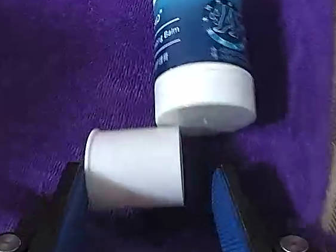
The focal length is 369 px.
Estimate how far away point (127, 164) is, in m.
0.117
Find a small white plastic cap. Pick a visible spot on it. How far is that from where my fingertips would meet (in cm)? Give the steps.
Where the fingertips would meet: pixel (153, 181), depth ≈ 12.9 cm
Small white plastic cap: pixel (135, 167), depth ≈ 11.6 cm
Ahead = object depth - fingertip depth = 11.6 - 12.9 = -1.3 cm
Right of the fingertips ≈ -0.6 cm
Down from the fingertips ≈ -0.8 cm
Total distance = sqrt(ahead^2 + right^2 + down^2) = sqrt((-1.3)^2 + (-0.6)^2 + (-0.8)^2) = 1.6 cm
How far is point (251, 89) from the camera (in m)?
0.121
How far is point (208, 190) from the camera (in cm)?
13.4
